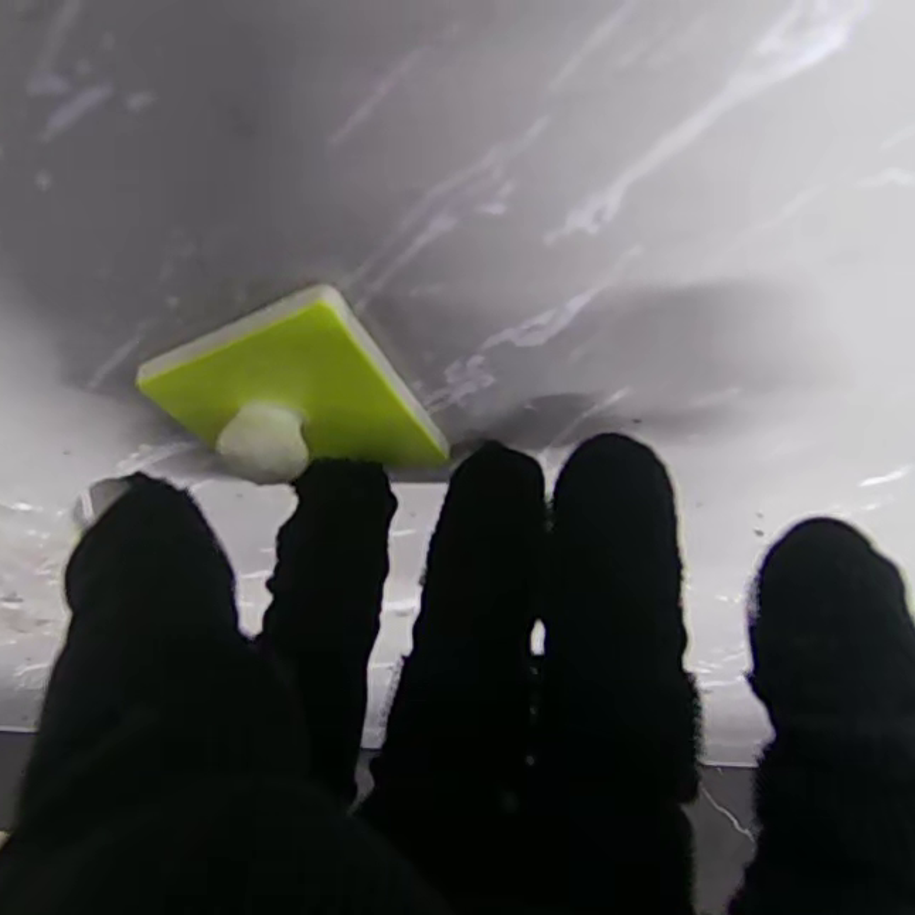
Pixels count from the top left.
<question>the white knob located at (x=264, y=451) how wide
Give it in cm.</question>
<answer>1.4 cm</answer>
